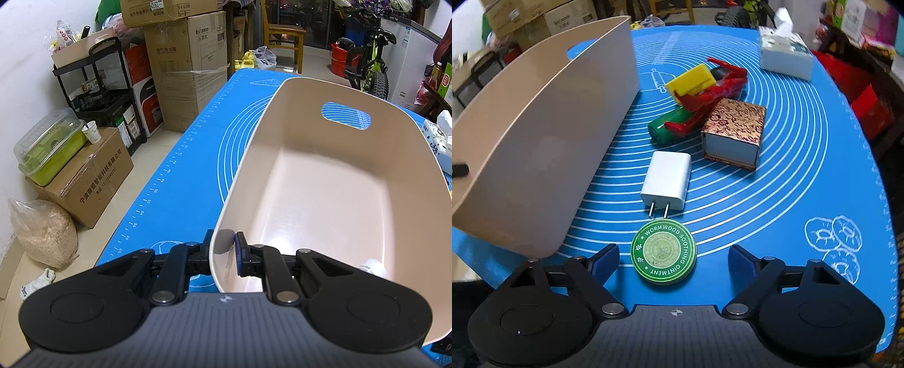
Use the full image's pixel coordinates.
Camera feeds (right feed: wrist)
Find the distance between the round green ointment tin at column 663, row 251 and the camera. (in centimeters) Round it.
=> 14 centimeters.
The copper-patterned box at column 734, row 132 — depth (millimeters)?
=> That's 169 millimeters.
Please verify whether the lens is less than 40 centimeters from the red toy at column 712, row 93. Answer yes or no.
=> yes
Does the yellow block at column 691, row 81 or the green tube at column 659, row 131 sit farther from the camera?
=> Looks like the green tube.
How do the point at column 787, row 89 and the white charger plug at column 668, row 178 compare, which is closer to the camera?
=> The white charger plug at column 668, row 178 is the nearer one.
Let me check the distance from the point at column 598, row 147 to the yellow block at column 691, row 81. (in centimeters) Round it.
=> I'd say 11 centimeters.
